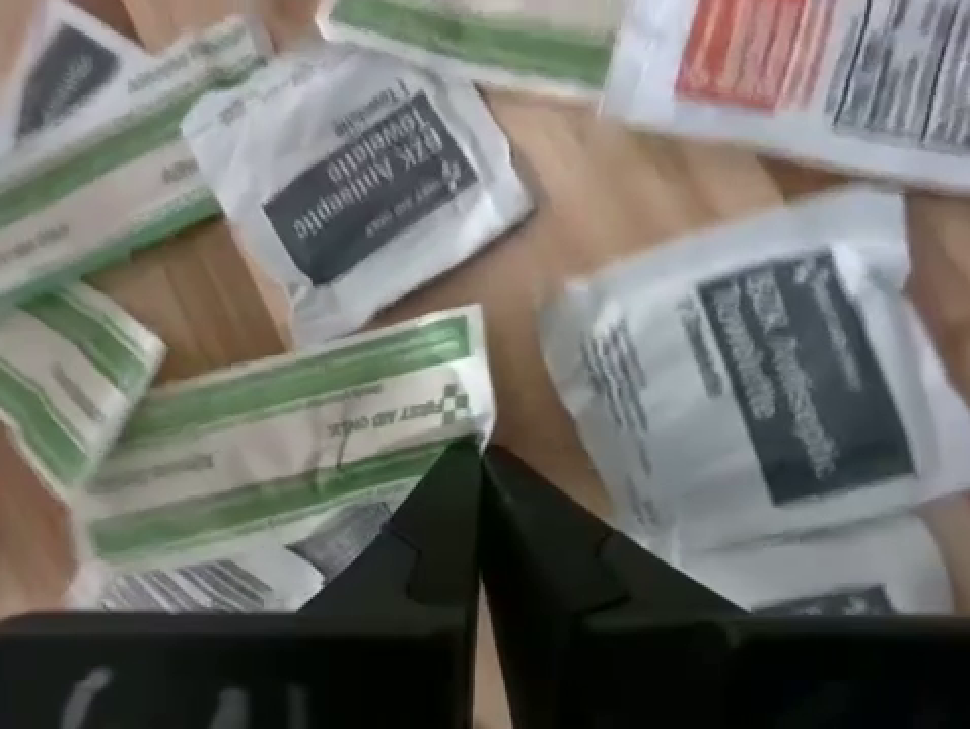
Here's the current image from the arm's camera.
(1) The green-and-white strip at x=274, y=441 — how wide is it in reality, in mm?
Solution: I'd put it at 30 millimeters.
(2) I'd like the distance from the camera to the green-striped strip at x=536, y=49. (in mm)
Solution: 110 millimeters, roughly.
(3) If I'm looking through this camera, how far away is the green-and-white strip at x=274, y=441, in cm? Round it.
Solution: 12 centimeters or so.
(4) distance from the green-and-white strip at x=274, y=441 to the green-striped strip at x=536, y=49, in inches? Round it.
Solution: It's about 3 inches.
